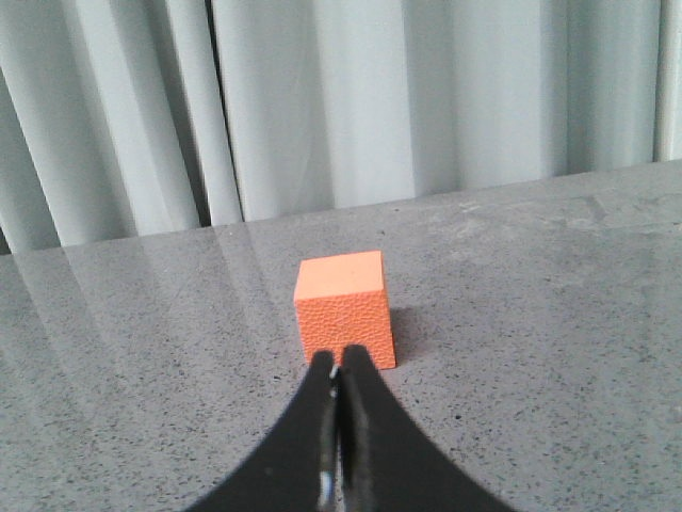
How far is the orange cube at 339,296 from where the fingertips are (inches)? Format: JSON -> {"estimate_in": 8.3}
